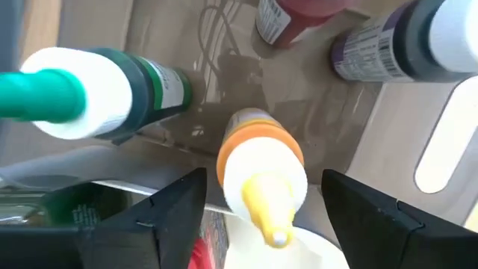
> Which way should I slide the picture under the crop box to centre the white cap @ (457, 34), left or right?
left
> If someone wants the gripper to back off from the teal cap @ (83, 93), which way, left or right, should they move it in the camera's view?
right
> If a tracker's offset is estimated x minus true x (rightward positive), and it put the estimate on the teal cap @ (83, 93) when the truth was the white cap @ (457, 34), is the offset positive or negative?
negative
